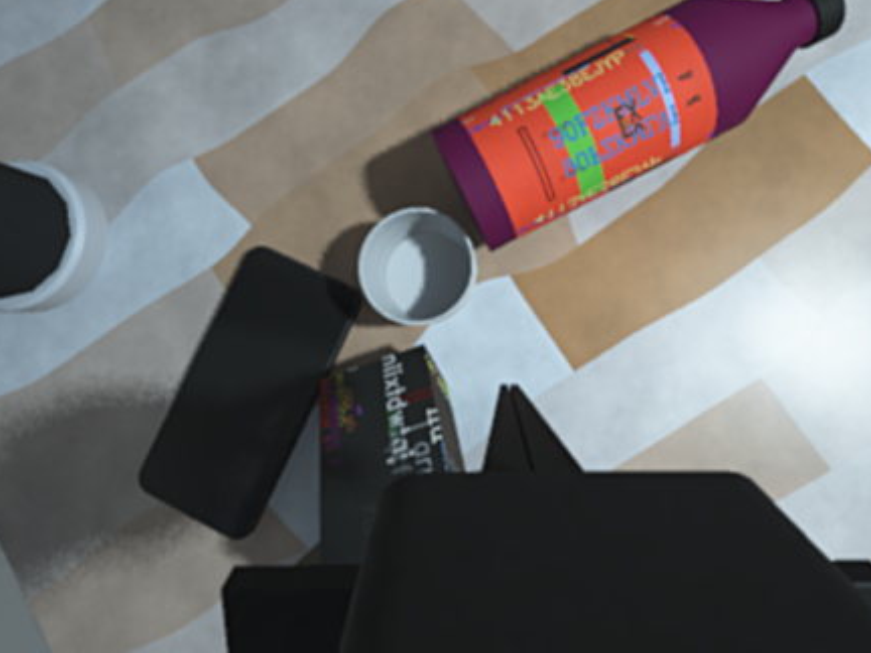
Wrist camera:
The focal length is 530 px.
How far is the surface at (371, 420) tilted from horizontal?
Approximately 39 deg

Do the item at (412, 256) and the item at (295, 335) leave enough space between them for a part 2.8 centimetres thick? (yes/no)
No

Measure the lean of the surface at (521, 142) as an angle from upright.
Approximately 87 deg

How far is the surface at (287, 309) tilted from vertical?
Approximately 90 deg

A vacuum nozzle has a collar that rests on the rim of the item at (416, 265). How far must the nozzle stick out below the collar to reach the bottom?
Approximately 3.8 centimetres

